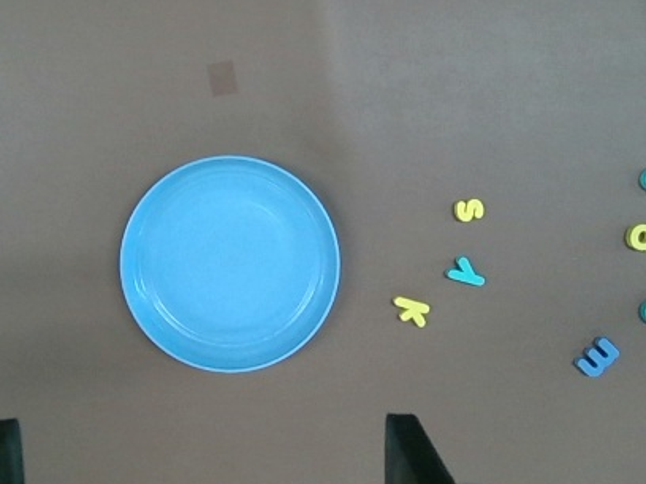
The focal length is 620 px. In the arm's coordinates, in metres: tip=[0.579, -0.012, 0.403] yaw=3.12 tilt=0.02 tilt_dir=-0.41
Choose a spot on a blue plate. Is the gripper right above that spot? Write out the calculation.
Blue plate: at (228, 245)
Spot straight below the gripper: (242, 228)
Error right in the image ≈ -0.013 m
Error up in the image ≈ -0.016 m
Image right, in the arm's axes = (cos(yaw), sin(yaw)) = (cos(3.12), sin(3.12)) = (-1.000, 0.022)
Image up, in the arm's axes = (-sin(yaw), cos(yaw)) = (-0.022, -1.000)
Move = error right · image right + error up · image up = -0.013 · (-1.000, 0.022) + (-0.016) · (-0.022, -1.000) = (0.013, 0.016) m
Goal = tip + move = (0.579, -0.012) + (0.013, 0.016) = (0.592, 0.004) m
Distance to move = √(0.013² + 0.016²) = 0.021 m
Lined up (within 0.02 m)? 0.021 ≥ 0.02, so no
